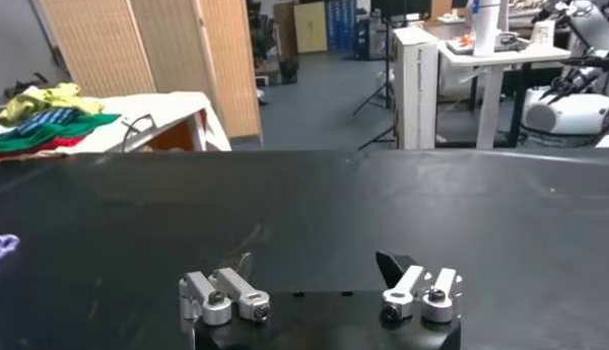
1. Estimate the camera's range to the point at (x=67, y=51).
around 7.1 feet
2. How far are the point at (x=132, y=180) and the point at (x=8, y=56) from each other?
around 13.7 feet
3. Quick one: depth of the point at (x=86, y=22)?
around 7.0 feet
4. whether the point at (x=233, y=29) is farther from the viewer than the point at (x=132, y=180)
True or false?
true
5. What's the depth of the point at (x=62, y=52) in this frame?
around 7.1 feet
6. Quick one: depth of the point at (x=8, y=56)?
around 11.4 feet
